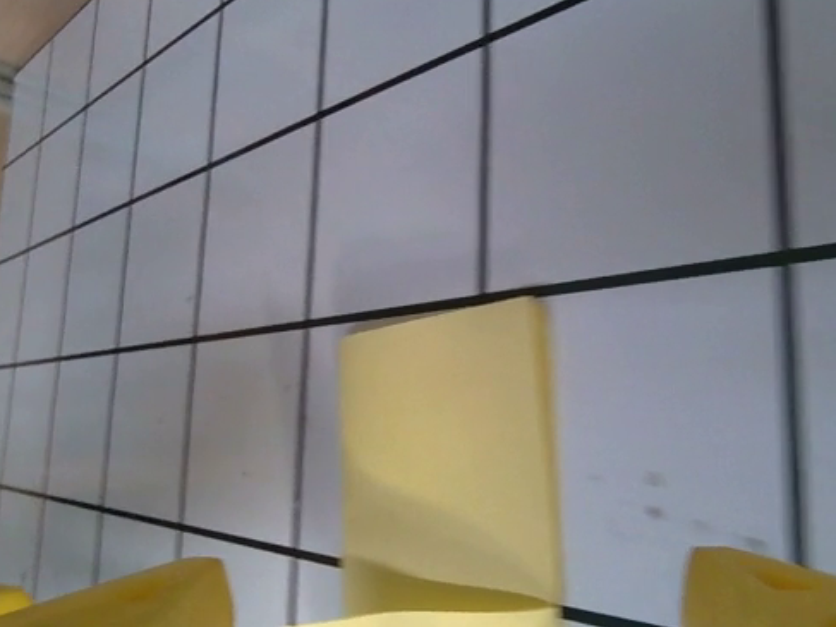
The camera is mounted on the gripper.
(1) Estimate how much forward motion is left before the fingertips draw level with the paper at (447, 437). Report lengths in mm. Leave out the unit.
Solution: 134
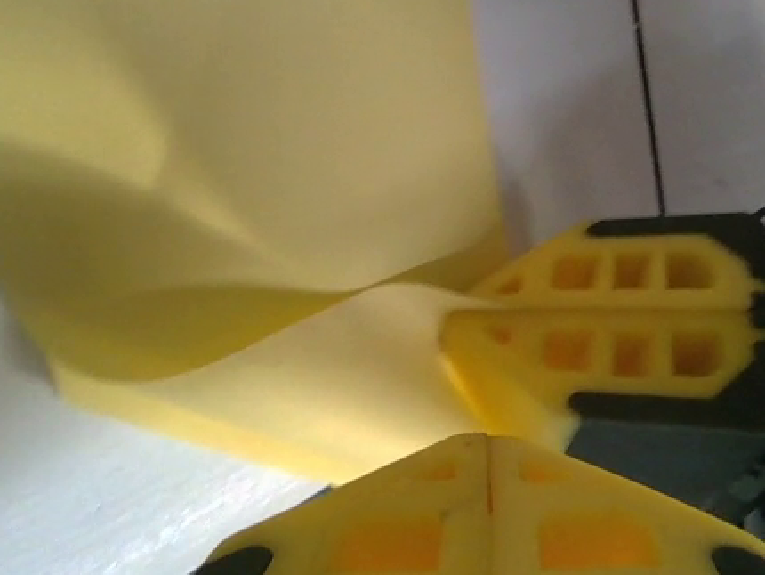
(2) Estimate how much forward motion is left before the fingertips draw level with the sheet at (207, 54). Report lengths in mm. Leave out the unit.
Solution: 53
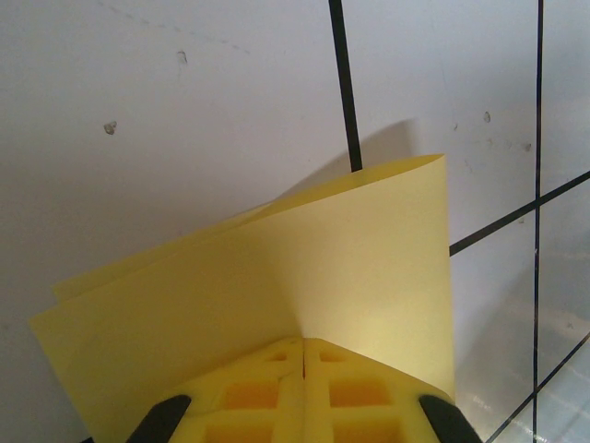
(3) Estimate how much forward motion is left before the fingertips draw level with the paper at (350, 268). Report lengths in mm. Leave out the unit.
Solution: 11
